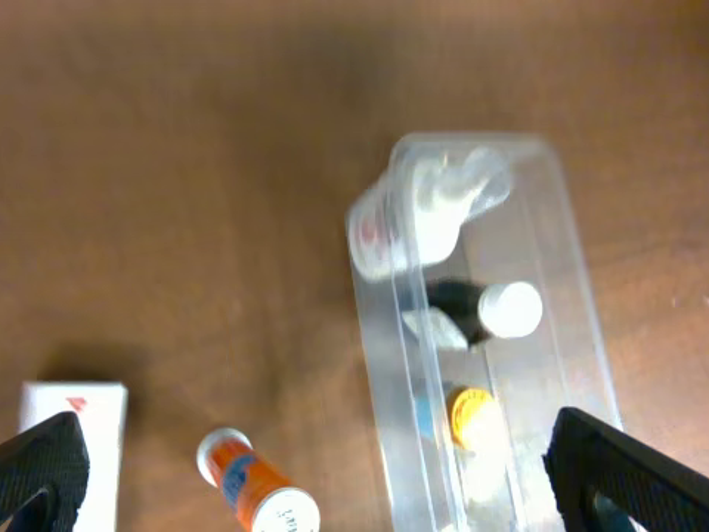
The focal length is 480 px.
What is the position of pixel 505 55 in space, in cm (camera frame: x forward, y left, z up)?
(48.5, -14.9, 20.9)

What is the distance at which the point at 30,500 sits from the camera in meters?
0.07

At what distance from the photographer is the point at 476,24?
0.48 m

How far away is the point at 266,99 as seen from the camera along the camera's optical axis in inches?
14.50

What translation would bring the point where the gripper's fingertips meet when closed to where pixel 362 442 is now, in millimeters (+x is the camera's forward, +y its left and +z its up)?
(253, -13, -94)

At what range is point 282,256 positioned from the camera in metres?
0.35

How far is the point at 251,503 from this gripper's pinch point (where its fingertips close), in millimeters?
120

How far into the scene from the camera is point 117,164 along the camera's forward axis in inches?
12.35

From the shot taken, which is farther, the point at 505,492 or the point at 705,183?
the point at 705,183

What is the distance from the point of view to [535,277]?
37.0 centimetres

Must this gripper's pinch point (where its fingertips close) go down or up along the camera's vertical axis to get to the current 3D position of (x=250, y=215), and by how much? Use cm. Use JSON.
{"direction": "up", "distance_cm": 7.1}

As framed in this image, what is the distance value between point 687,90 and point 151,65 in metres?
0.61

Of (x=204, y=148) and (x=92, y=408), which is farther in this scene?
(x=204, y=148)

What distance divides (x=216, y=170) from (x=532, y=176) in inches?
8.85

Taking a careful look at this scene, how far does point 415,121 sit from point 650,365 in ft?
1.08

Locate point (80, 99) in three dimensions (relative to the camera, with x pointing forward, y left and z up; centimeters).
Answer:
(31.1, 18.6, 11.3)

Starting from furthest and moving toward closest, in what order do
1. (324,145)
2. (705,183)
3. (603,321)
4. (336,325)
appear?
(705,183) → (603,321) → (324,145) → (336,325)

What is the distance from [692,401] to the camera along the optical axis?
0.50 meters

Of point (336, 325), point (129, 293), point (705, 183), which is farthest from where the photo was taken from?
point (705, 183)

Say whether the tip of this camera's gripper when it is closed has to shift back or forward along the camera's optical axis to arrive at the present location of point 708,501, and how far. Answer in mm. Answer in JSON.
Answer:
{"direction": "back", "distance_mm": 32}

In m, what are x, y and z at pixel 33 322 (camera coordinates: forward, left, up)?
(0.276, 0.195, -0.035)

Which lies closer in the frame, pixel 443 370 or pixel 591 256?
pixel 443 370

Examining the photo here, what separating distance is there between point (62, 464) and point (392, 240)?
0.803 ft

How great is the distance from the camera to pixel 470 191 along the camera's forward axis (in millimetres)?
263

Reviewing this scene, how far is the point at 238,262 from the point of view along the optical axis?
335 mm

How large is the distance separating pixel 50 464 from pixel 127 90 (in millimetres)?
311

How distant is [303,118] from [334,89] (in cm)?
4.1
